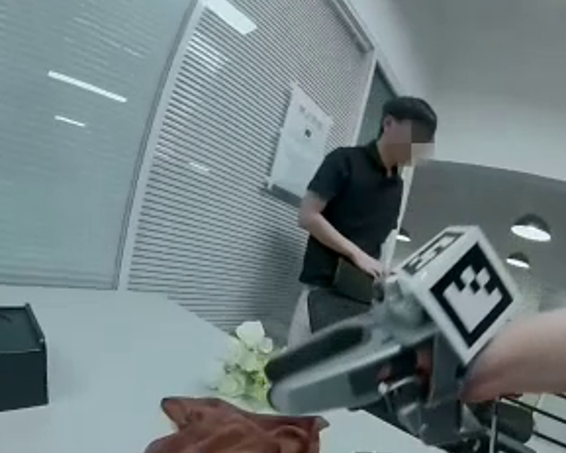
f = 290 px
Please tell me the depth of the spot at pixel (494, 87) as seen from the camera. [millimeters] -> 2419 millimeters
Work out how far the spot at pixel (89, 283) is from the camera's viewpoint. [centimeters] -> 79.1 centimeters
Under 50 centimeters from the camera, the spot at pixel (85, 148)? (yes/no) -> No
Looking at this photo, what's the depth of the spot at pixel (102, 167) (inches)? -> 32.0 inches
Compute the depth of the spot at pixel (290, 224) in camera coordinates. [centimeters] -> 146.8 centimeters
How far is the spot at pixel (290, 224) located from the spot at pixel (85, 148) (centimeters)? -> 94.1 centimeters
